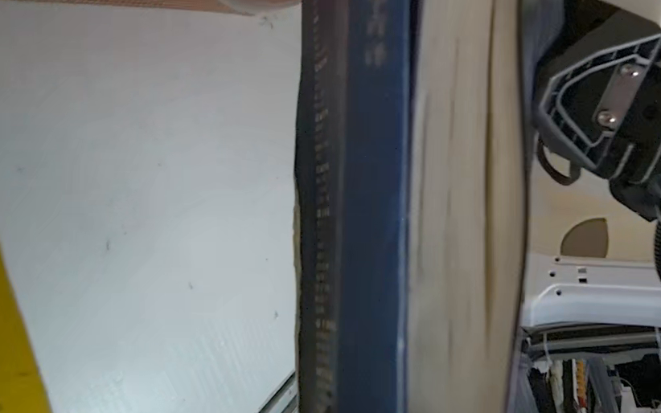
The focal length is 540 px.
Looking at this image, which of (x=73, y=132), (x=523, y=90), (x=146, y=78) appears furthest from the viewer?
(x=146, y=78)

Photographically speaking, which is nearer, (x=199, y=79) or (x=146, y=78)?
(x=146, y=78)

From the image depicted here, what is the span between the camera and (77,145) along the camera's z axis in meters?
0.374

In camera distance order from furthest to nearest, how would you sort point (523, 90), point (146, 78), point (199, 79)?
point (199, 79) > point (146, 78) > point (523, 90)

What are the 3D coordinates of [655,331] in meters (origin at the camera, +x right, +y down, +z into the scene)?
(0.316, 0.114, 0.494)

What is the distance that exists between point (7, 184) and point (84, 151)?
0.049 m

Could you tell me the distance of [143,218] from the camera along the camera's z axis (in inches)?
15.90

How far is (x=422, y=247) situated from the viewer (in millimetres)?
72

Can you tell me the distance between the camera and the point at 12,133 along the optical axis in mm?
345

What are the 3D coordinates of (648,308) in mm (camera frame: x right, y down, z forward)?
(302, 92, 482)

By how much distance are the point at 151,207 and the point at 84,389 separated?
11.2cm

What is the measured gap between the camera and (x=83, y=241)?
0.369 metres

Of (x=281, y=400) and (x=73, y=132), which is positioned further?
(x=281, y=400)

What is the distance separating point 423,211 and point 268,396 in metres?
0.423

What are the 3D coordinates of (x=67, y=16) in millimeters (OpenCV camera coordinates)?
(-172, -121, 379)

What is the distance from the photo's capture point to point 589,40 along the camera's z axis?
0.682 ft

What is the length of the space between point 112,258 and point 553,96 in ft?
0.967

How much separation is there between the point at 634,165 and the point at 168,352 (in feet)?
1.053

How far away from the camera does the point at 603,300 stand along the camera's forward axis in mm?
499

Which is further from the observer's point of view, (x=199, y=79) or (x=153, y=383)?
(x=199, y=79)

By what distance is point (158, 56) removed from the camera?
0.430 metres

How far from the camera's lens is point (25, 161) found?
349mm

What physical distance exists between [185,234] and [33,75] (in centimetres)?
14.0
